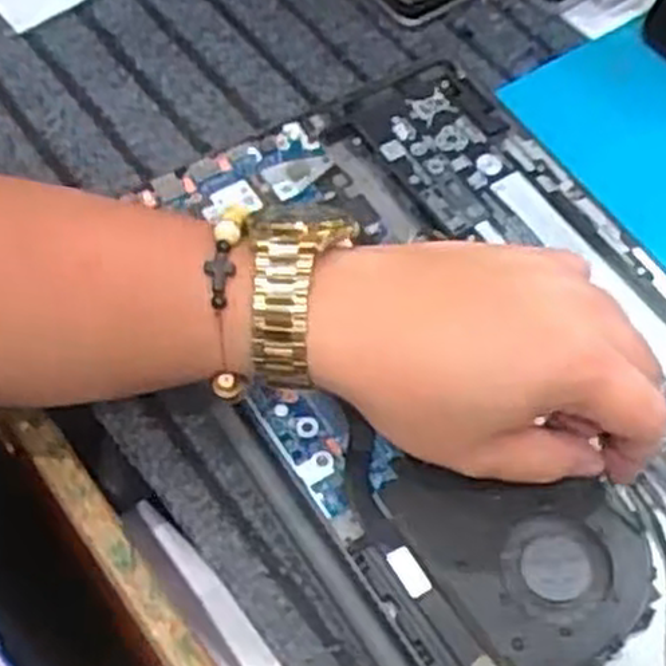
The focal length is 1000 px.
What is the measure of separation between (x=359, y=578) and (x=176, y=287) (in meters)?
0.144

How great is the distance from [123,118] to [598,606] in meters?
0.362

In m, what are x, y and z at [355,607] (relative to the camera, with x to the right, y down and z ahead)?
(0.009, 0.115, 0.416)

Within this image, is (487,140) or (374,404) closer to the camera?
(374,404)

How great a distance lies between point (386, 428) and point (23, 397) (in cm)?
16.0

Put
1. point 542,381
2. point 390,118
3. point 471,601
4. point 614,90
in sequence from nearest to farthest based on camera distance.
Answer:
point 542,381 → point 471,601 → point 390,118 → point 614,90

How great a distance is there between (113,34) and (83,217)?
0.786ft

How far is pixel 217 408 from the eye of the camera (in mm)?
455

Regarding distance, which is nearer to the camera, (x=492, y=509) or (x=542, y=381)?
(x=542, y=381)

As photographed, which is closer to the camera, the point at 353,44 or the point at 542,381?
the point at 542,381

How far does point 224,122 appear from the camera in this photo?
1.858 feet

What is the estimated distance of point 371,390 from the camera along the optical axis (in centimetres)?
37.7

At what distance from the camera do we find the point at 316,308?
373 mm

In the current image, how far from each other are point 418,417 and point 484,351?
0.117ft

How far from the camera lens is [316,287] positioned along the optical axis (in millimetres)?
375

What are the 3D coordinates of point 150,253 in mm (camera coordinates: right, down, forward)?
(-71, -30, 388)

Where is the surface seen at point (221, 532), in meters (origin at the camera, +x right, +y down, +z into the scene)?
(-0.049, 0.089, 0.440)

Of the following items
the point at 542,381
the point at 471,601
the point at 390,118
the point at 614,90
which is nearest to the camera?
the point at 542,381

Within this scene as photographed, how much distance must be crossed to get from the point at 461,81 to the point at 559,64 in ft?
0.238

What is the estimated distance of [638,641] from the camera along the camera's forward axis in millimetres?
409

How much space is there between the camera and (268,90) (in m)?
0.586

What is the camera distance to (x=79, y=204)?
404mm

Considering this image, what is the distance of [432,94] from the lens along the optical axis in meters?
0.561
